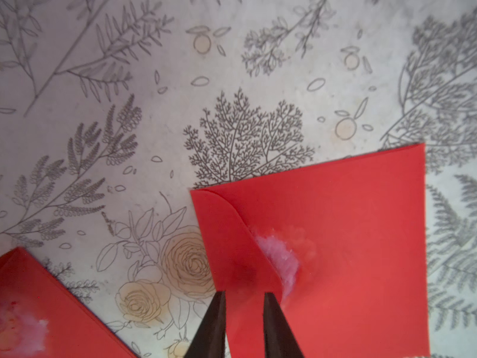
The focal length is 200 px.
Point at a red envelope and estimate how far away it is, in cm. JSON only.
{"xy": [342, 211], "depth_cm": 9.7}
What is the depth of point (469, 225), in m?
0.095
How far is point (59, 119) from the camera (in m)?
0.096
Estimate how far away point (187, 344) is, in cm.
11.9
